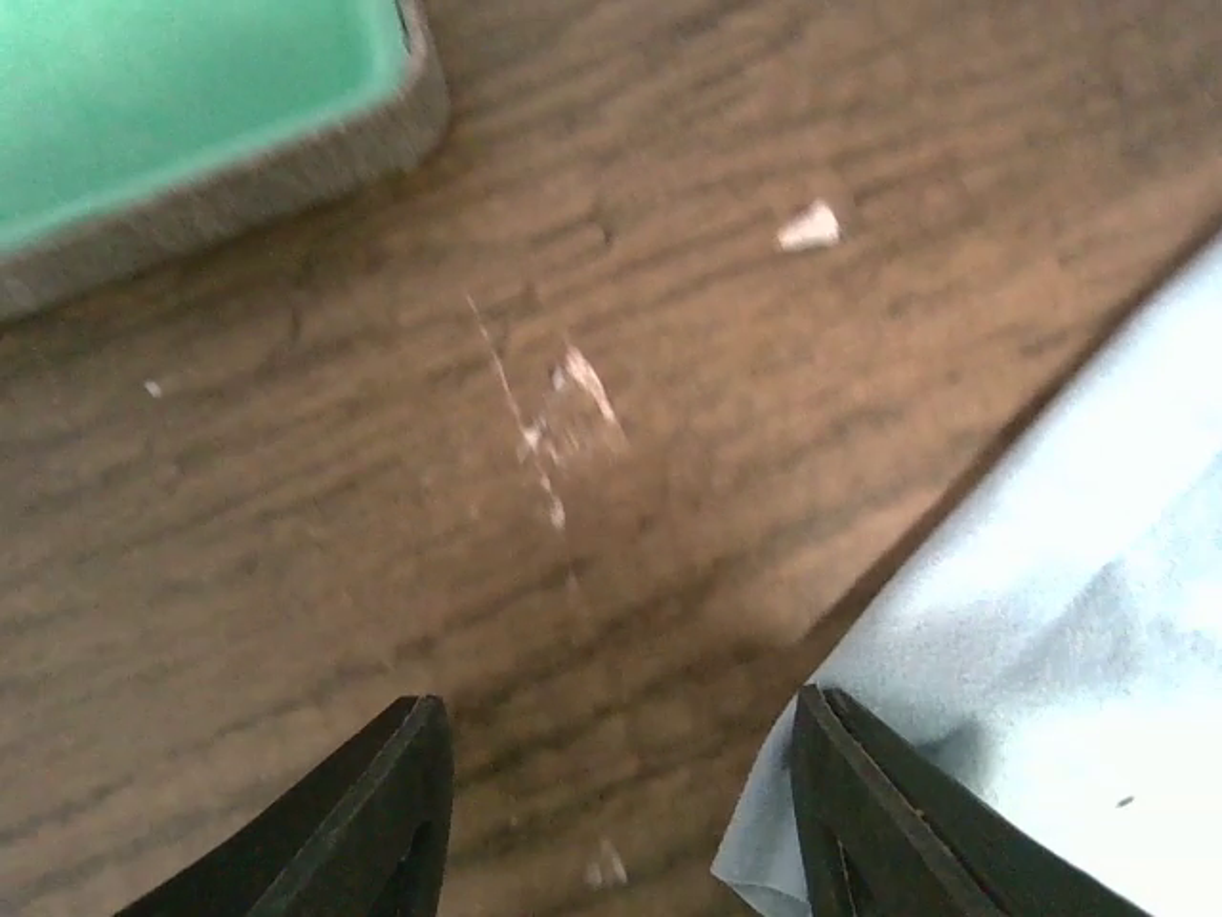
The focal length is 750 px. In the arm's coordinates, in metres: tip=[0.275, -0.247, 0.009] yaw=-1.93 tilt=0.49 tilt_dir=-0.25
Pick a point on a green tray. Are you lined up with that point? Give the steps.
Green tray: at (167, 125)
Going straight down, the gripper lands at: (625, 728)
Error right in the picture: about -0.064 m
Error up in the picture: about 0.084 m
Picture right, in the arm's axes = (cos(yaw), sin(yaw)) = (cos(-1.93), sin(-1.93)) = (-0.352, -0.936)
Picture up, in the arm's axes = (-sin(yaw), cos(yaw)) = (0.936, -0.352)
Move = error right * picture right + error up * picture up = -0.064 * (-0.352, -0.936) + 0.084 * (0.936, -0.352) = (0.101, 0.030) m
New position = tip + move = (0.275, -0.247) + (0.101, 0.030) = (0.376, -0.217) m
Length of the move = sqrt(0.101^2 + 0.030^2) = 0.105 m
Lined up (within 0.02 m)? 0.105 >= 0.02, so no
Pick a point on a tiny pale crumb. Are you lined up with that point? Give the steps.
Tiny pale crumb: at (816, 228)
Going straight down, the gripper lands at: (625, 728)
Error right in the picture: about 0.026 m
Error up in the picture: about 0.066 m
Picture right, in the arm's axes = (cos(yaw), sin(yaw)) = (cos(-1.93), sin(-1.93)) = (-0.352, -0.936)
Picture up, in the arm's axes = (-sin(yaw), cos(yaw)) = (0.936, -0.352)
Move = error right * picture right + error up * picture up = 0.026 * (-0.352, -0.936) + 0.066 * (0.936, -0.352) = (0.053, -0.048) m
New position = tip + move = (0.275, -0.247) + (0.053, -0.048) = (0.328, -0.295) m
Length of the move = sqrt(0.053^2 + (-0.048)^2) = 0.072 m
Lined up (within 0.02 m)? 0.072 >= 0.02, so no
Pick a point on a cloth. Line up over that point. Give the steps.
Cloth: at (1041, 648)
Going straight down, the gripper lands at: (625, 728)
Error right in the picture: about 0.051 m
Error up in the picture: about 0.012 m
Picture right, in the arm's axes = (cos(yaw), sin(yaw)) = (cos(-1.93), sin(-1.93)) = (-0.352, -0.936)
Picture up, in the arm's axes = (-sin(yaw), cos(yaw)) = (0.936, -0.352)
Move = error right * picture right + error up * picture up = 0.051 * (-0.352, -0.936) + 0.012 * (0.936, -0.352) = (-0.007, -0.052) m
New position = tip + move = (0.275, -0.247) + (-0.007, -0.052) = (0.268, -0.299) m
Length of the move = sqrt((-0.007)^2 + (-0.052)^2) = 0.052 m
Already lined up (within 0.02 m)? 0.052 >= 0.02, so no
